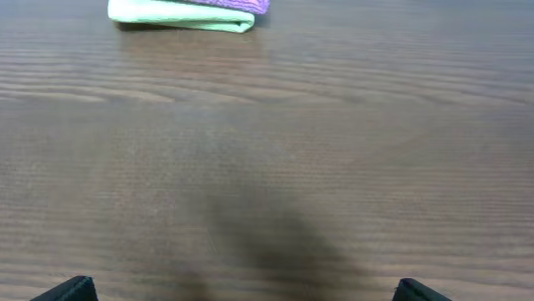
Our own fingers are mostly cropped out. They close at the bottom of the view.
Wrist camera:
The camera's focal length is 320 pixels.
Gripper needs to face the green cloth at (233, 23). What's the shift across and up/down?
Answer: In the wrist camera view, aligning the jaws with the green cloth takes a move of 9 mm to the left and 71 mm up.
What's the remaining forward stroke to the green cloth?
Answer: Along the tool axis, the green cloth sits beyond the tool tip by 327 mm.
